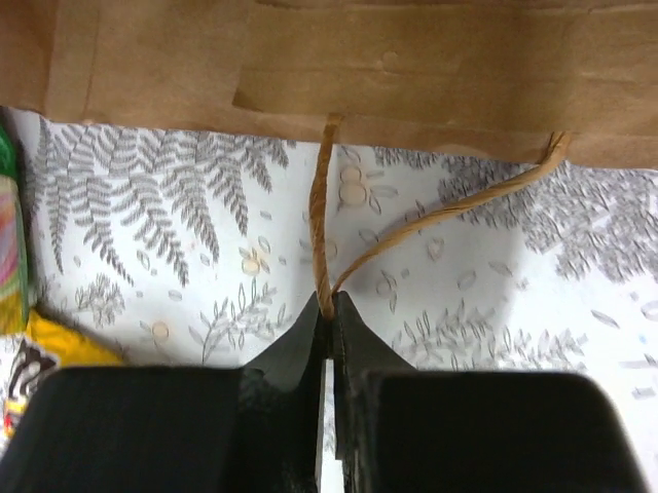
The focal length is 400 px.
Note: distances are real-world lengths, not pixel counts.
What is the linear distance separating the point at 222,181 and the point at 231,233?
2.3 cm

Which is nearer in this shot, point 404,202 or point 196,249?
point 404,202

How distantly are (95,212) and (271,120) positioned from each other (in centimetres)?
10.0

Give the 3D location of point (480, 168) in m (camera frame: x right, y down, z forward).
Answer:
(0.052, -0.029, 0.142)

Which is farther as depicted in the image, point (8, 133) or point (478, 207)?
point (8, 133)

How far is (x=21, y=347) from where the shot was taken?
0.608 ft

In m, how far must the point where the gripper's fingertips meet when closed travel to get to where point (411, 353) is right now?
0.037

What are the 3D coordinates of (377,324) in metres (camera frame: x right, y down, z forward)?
(0.017, 0.028, 0.155)

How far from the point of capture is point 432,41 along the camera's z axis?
0.139m

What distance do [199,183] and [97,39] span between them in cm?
8.1

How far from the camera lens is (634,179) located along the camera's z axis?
12.9 cm

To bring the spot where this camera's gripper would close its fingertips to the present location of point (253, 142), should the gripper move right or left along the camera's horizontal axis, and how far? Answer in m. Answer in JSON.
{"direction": "left", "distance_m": 0.032}

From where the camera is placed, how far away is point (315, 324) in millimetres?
108

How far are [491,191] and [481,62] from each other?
1.74 inches

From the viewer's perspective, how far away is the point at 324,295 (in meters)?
0.136

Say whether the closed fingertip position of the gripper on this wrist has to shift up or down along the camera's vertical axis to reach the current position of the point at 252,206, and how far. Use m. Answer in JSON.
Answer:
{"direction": "up", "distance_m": 0.037}

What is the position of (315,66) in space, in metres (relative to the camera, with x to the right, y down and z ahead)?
(-0.007, -0.070, 0.152)

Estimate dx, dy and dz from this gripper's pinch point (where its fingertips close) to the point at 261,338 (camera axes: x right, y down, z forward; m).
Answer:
(-0.029, 0.018, 0.020)

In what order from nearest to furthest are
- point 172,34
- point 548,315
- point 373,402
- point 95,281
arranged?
point 373,402
point 548,315
point 172,34
point 95,281

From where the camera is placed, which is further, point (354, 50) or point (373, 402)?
point (354, 50)

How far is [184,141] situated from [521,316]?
0.501 feet

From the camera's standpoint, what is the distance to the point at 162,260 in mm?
181

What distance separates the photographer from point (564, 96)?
130 mm

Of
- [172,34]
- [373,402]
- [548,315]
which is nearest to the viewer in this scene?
[373,402]

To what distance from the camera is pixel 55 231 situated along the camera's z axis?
0.198m

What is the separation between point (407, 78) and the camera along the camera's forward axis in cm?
14.3

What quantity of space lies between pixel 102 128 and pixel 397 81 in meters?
0.138
